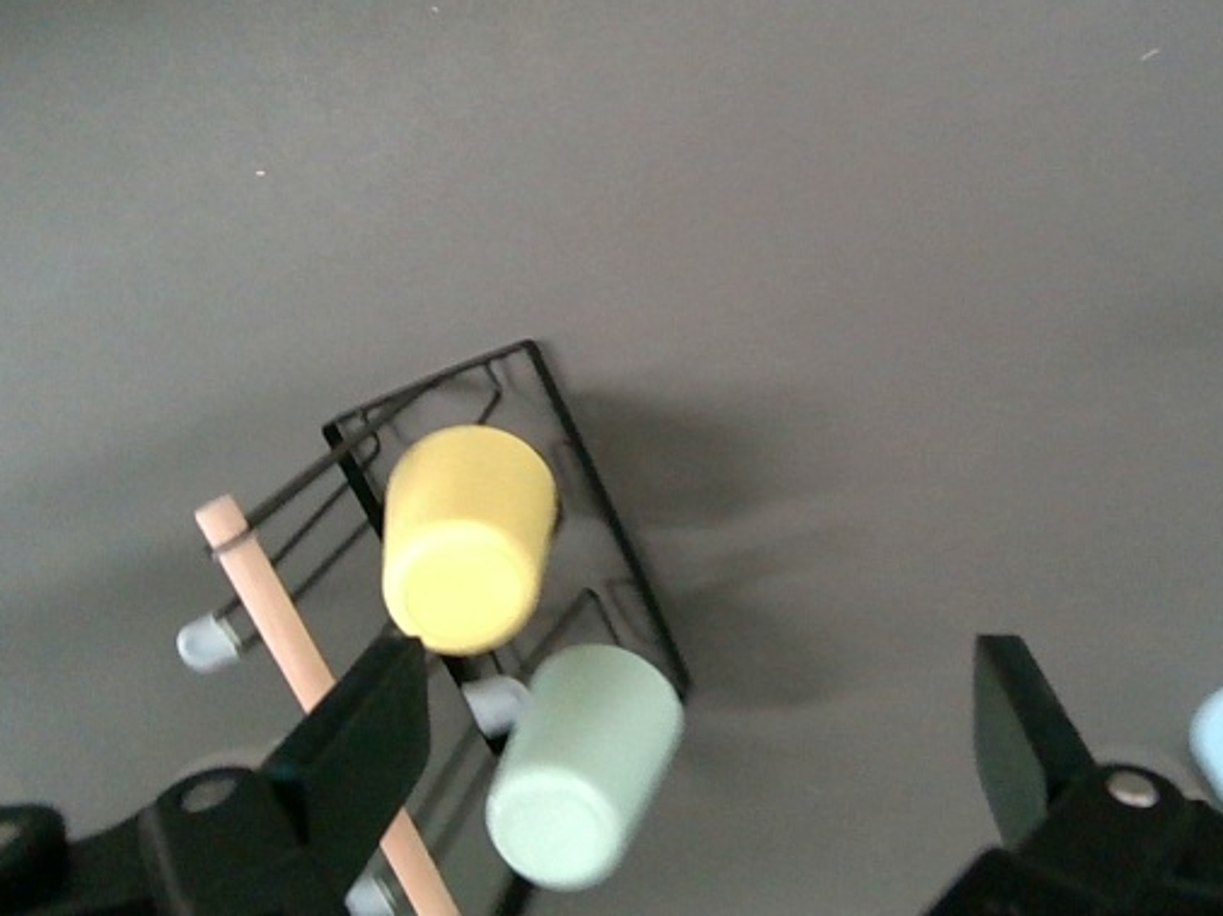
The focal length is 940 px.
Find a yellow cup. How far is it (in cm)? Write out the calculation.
Position in the image: (472, 491)
Edges: (452, 653), (480, 426)
Apparent span = sqrt((480 - 452)**2 + (653 - 426)**2) = 229 px
Real span ~ 10.1 cm
Distance = focal length * real span / apparent span = 940 * 10.1 / 229 = 41.5 cm
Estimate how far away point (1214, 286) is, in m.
0.450
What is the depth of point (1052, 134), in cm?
43.8
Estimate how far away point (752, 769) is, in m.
0.557
